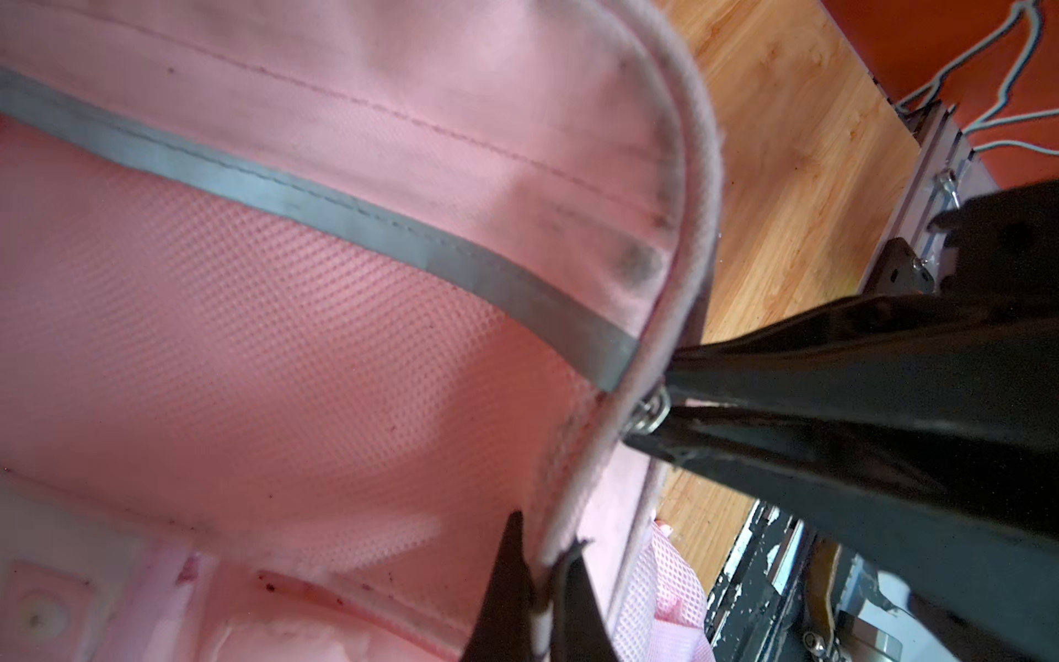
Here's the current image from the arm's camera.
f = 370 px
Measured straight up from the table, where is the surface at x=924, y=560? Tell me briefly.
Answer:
Measured up from the table, the surface at x=924, y=560 is at 197 mm.
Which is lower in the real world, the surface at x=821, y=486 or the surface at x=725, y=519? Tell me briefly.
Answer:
The one that's lower is the surface at x=725, y=519.
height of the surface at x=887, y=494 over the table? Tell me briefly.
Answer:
The surface at x=887, y=494 is 195 mm above the table.
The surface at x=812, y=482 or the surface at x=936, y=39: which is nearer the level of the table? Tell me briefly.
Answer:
The one that's lower is the surface at x=936, y=39.
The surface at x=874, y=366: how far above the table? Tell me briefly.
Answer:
Measured up from the table, the surface at x=874, y=366 is at 196 mm.
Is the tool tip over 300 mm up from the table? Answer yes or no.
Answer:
no
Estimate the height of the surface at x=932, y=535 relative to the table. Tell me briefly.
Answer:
Relative to the table, the height of the surface at x=932, y=535 is 198 mm.
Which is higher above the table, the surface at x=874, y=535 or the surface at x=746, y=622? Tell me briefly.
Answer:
The one that's higher is the surface at x=874, y=535.
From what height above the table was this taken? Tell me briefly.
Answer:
The camera is 240 mm above the table.
